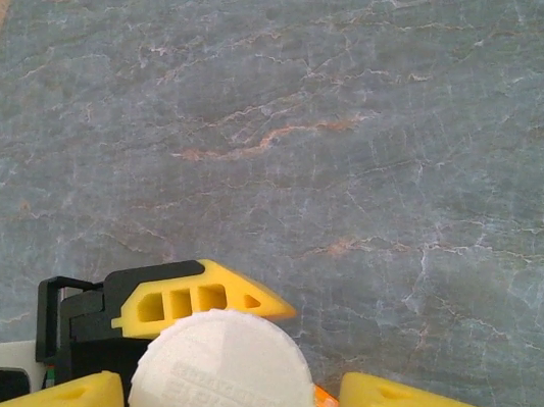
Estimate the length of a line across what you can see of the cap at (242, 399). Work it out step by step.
Real span ≈ 4.0 cm
Endpoints: (129, 399), (313, 399)
Apparent span = 313 - 129 = 184 px
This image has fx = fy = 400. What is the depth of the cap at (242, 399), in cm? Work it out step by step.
Distance = focal length · real span / apparent span = 400 · 4.0 / 184 = 8.7 cm
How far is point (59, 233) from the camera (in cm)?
45.0
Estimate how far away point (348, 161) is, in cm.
31.5
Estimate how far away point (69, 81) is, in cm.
47.2
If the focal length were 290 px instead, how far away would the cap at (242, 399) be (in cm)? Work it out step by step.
Distance = focal length · real span / apparent span = 290 · 4.0 / 184 = 6.3 cm
